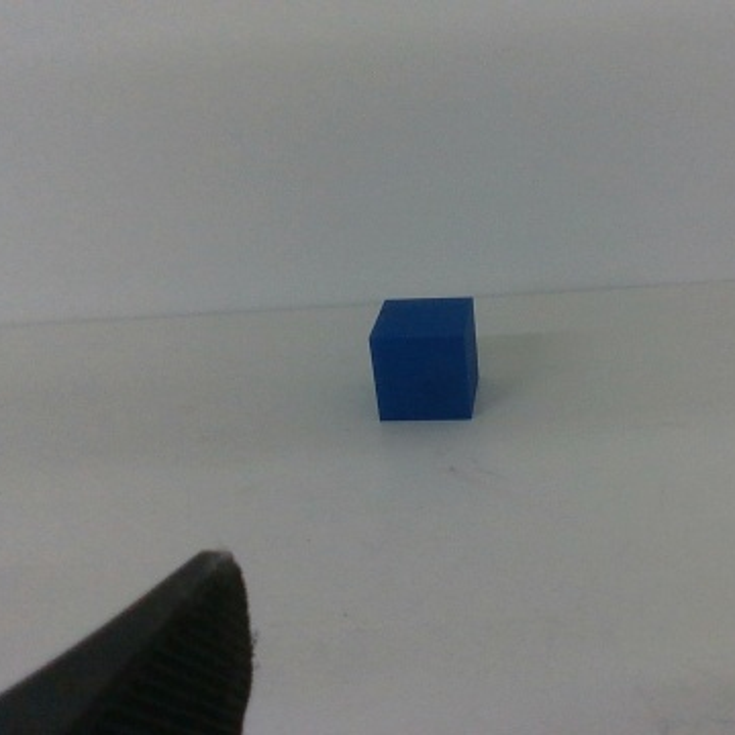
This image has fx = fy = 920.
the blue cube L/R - Left.
